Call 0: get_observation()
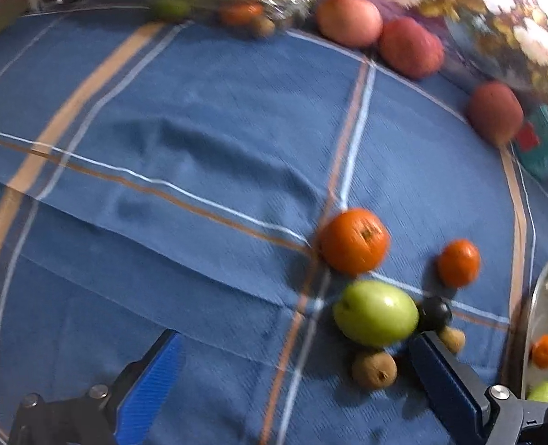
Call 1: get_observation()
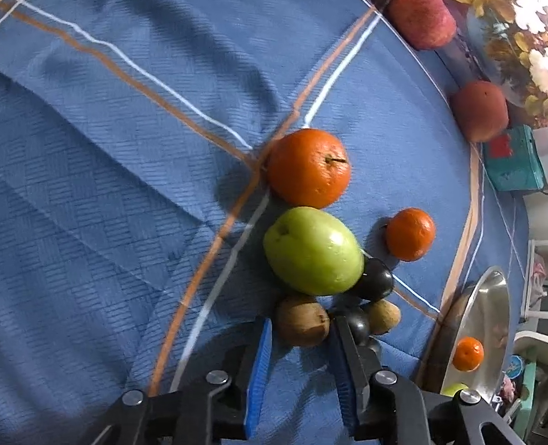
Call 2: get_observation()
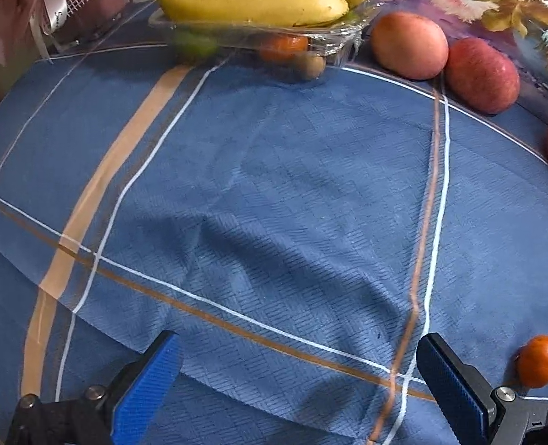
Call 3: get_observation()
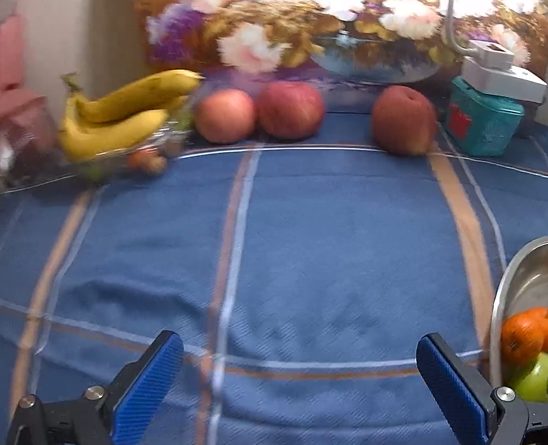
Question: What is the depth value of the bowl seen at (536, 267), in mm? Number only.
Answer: 167

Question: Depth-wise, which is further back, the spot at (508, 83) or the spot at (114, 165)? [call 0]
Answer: spot at (508, 83)

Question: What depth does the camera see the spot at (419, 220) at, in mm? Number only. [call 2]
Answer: 159

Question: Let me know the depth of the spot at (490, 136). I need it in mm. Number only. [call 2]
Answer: 188

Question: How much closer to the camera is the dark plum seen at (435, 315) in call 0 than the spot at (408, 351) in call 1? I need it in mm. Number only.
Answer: 36

